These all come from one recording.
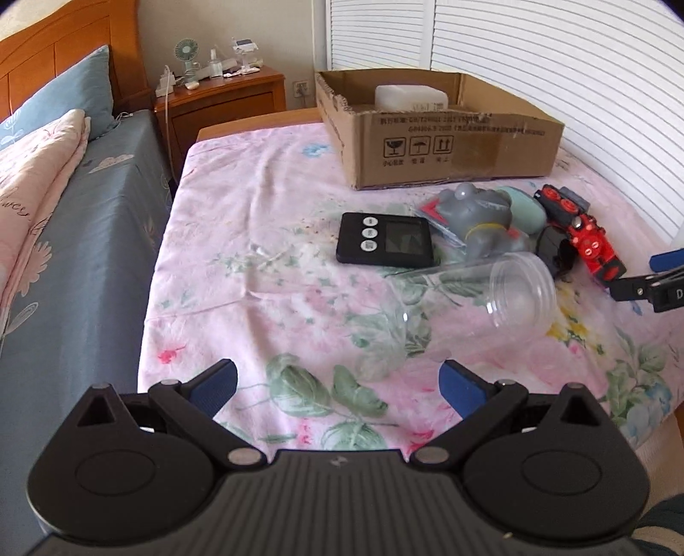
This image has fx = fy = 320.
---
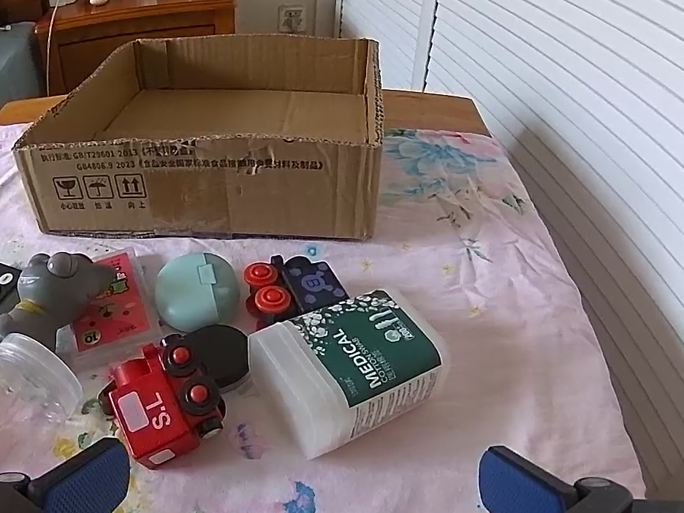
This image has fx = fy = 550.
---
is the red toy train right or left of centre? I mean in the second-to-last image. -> Right
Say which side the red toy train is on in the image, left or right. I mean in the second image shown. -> Left
